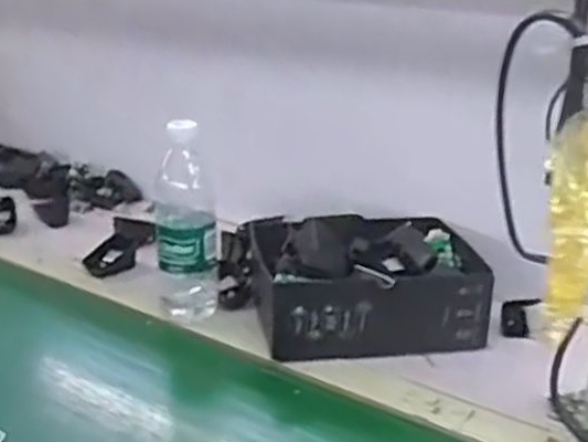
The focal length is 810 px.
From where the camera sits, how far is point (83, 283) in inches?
42.28

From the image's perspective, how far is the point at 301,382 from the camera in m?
0.820

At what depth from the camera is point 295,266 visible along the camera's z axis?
889 mm

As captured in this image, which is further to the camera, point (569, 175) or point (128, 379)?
point (128, 379)

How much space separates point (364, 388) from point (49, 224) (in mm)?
635

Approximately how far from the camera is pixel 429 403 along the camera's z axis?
2.589 ft

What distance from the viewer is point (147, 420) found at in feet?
2.490

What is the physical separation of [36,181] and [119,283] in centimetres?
42.0

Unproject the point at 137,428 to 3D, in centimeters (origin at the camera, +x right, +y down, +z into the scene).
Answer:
(-14.3, 18.9, 73.9)

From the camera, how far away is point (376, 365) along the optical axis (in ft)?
2.851

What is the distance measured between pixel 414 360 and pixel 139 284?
1.307 ft

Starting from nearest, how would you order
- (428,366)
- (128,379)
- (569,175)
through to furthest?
1. (569,175)
2. (428,366)
3. (128,379)

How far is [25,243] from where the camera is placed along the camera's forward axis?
1195 millimetres

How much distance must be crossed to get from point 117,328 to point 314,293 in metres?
0.251

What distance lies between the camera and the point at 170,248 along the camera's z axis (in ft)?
2.934

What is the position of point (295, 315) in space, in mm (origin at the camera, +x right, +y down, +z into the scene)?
(1, 97, 835)

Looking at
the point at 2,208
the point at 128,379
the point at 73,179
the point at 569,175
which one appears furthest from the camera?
the point at 73,179

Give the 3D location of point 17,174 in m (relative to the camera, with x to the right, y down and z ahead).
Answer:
(-0.494, -0.084, 1.446)

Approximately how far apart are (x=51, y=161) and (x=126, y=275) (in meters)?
0.435

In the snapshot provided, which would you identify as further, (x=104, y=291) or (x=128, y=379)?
(x=104, y=291)

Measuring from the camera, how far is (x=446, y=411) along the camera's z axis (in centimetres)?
77.4

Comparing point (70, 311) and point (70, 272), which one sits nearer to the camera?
point (70, 311)

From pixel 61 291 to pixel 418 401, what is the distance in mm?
408
